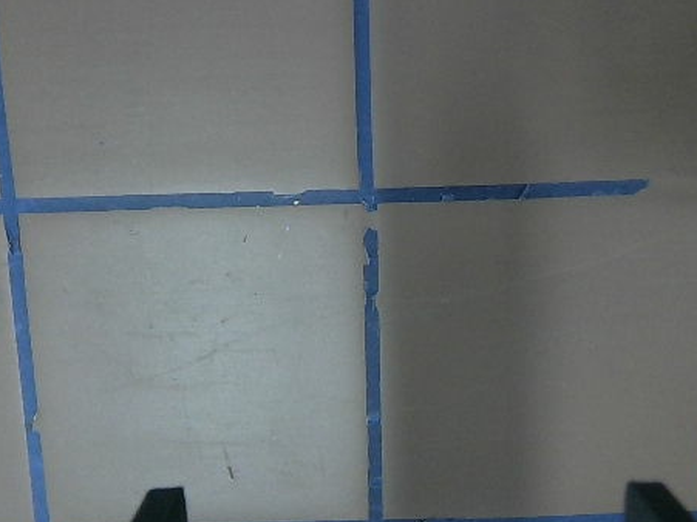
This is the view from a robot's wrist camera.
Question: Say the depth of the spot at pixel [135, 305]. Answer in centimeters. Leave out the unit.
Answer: 49.5

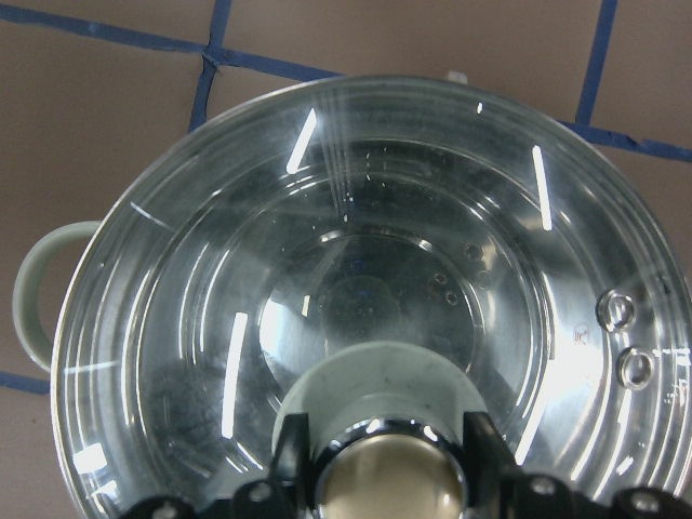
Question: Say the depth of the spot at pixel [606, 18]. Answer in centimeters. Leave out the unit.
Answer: 32.3

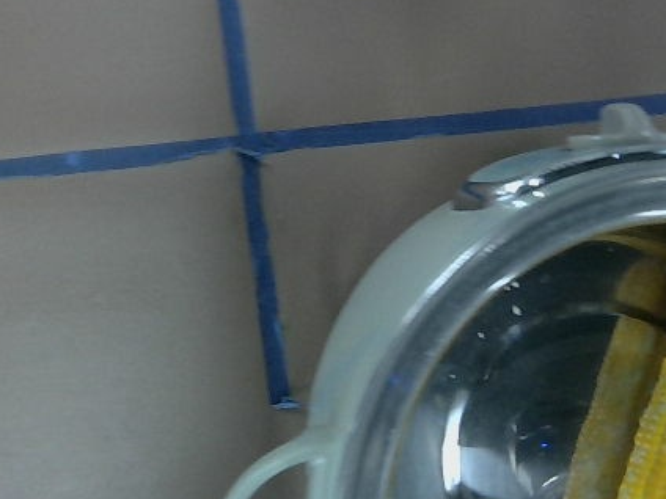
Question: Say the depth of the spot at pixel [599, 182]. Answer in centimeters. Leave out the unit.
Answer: 21.9

